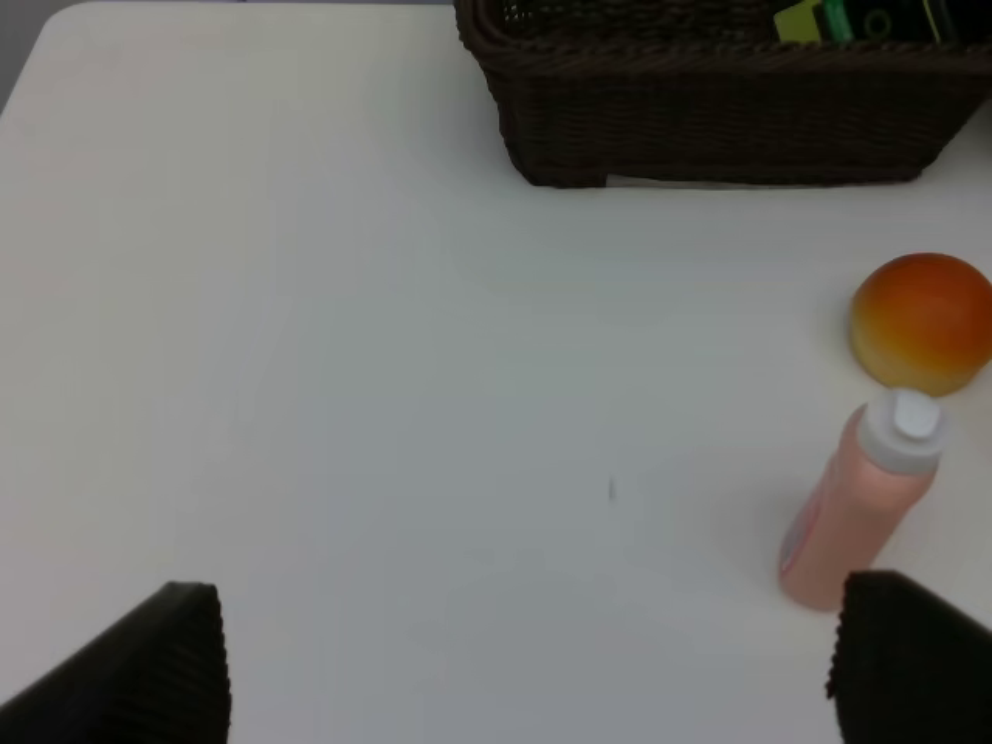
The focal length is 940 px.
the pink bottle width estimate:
2.8 cm.
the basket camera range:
47.6 cm.
